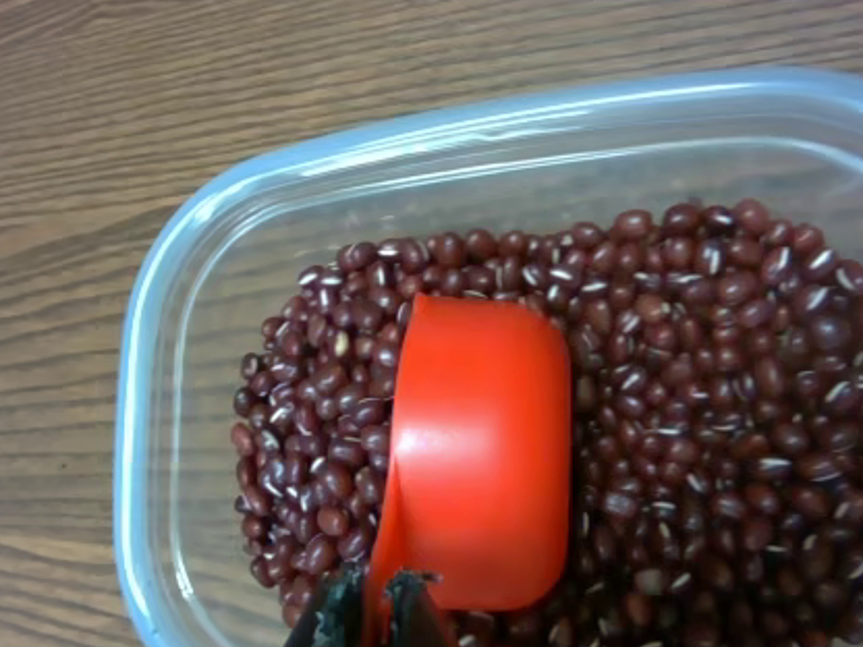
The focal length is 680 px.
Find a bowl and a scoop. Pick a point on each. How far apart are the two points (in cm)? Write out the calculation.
Bowl: at (812, 142), depth ≈ 10.9 cm
Scoop: at (474, 515), depth ≈ 11.5 cm
Gap in the image plane ≈ 8.3 cm
Depth gap = 11.5 - 10.9 = 0.6 cm
Distance = √(gap in the image plane² + depth gap²) = √(8.3² + 0.6²) = 8.3 cm
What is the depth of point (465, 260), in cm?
15.0
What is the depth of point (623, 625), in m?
0.129
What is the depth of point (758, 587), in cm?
12.7
